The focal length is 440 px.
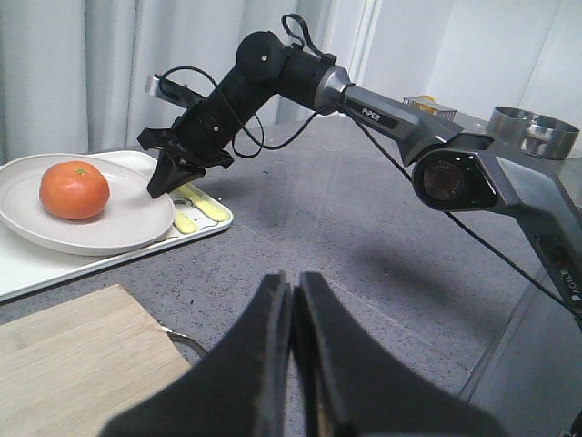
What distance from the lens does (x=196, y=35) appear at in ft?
2.649

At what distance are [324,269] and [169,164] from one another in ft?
0.777

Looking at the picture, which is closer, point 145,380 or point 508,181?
point 145,380

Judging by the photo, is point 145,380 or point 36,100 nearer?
point 145,380

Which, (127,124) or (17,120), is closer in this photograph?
(17,120)

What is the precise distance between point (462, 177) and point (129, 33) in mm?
559

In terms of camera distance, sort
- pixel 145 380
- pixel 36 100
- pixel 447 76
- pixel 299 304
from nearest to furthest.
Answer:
pixel 299 304 → pixel 145 380 → pixel 36 100 → pixel 447 76

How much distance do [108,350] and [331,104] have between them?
1.063ft

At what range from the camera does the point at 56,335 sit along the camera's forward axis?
1.204 ft

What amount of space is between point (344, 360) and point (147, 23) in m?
0.748

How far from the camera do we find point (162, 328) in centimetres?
39.6

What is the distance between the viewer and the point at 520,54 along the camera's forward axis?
1446 mm

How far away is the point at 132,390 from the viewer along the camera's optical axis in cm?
33.5

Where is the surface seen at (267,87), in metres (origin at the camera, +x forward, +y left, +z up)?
(0.529, 0.028, 0.131)

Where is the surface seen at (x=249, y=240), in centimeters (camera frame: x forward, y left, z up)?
(58.3, 5.5, -5.6)

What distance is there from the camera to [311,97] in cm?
49.3

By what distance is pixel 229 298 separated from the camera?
47.4cm

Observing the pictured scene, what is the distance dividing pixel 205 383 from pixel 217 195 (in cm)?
62.6

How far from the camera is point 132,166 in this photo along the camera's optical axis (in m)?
0.712

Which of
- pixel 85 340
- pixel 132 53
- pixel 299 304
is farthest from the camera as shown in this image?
pixel 132 53

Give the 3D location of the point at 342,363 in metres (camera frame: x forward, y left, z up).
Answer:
(0.073, -0.008, -0.027)

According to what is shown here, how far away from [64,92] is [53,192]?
245 millimetres

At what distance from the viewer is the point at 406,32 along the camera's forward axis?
134.8cm
